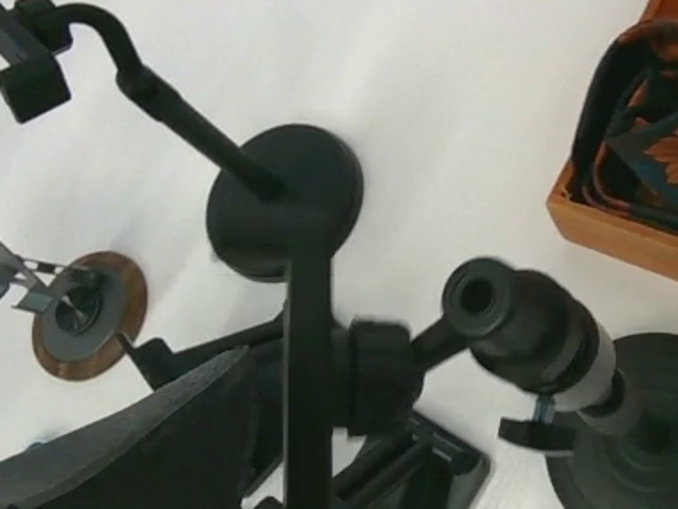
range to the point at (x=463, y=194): 475 mm
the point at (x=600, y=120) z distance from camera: 370 mm
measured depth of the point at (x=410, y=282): 469 mm
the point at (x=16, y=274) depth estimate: 519 mm
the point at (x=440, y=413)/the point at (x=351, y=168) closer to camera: the point at (x=440, y=413)
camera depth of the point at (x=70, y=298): 573 mm
